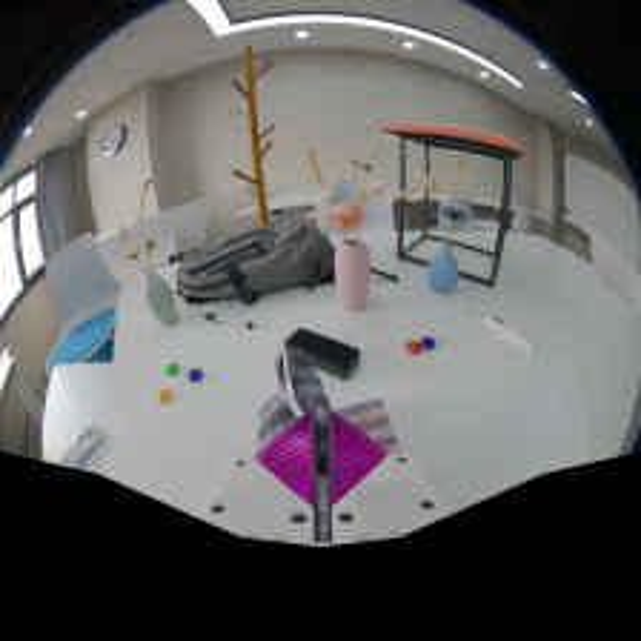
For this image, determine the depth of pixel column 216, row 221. Approx. 240.5 cm
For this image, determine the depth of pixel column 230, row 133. Approx. 186.7 cm
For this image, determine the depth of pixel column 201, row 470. Approx. 26.8 cm
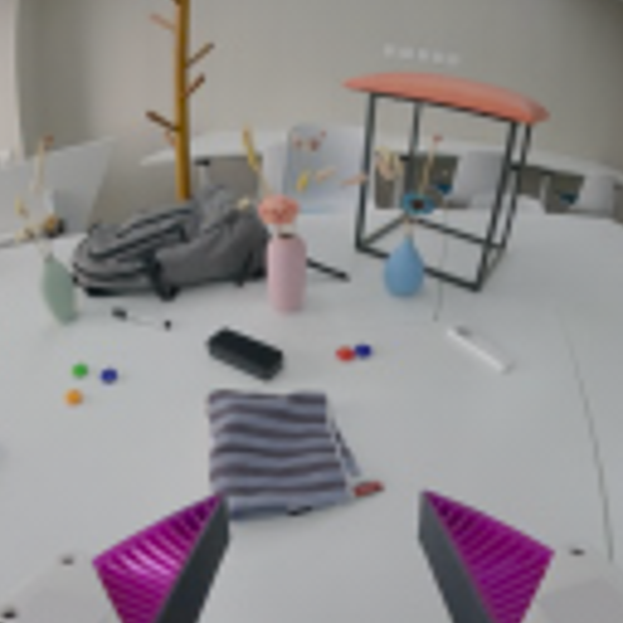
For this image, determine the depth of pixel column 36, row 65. Approx. 198.8 cm
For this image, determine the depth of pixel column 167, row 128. Approx. 123.4 cm
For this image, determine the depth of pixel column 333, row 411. Approx. 62.2 cm
